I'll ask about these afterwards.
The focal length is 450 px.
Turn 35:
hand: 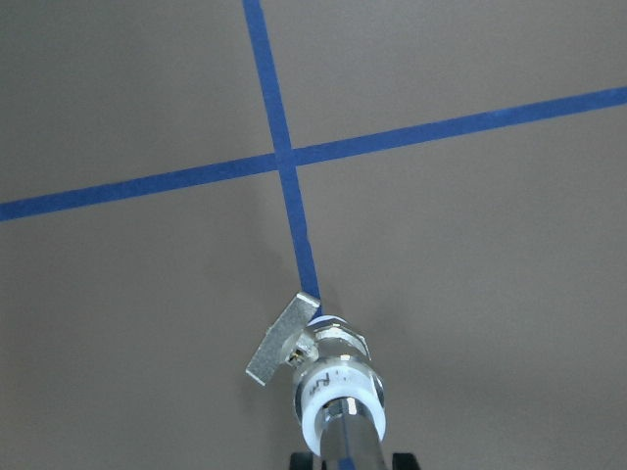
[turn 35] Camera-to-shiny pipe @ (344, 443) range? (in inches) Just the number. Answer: 6.0
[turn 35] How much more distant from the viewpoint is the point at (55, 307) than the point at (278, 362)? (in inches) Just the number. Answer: 1.6
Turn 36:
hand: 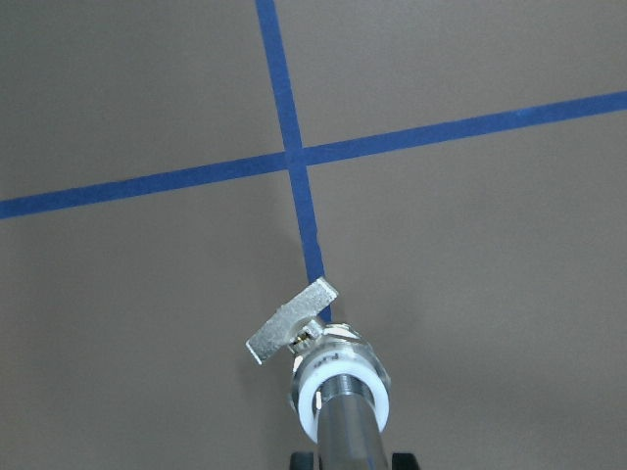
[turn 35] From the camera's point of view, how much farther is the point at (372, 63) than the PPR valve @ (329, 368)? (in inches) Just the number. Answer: 2.2
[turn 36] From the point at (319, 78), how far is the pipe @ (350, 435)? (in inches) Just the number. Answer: 6.8
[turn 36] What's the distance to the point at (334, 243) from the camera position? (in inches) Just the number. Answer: 9.8
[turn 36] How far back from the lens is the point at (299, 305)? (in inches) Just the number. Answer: 8.8
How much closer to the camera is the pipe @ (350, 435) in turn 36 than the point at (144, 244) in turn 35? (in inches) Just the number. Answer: 4.1
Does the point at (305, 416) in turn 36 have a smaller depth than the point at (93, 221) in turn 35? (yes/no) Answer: yes
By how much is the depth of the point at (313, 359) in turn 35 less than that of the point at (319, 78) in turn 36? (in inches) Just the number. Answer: 1.4
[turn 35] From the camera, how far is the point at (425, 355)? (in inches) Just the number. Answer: 10.6
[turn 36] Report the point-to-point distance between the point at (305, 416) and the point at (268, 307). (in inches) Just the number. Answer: 3.1
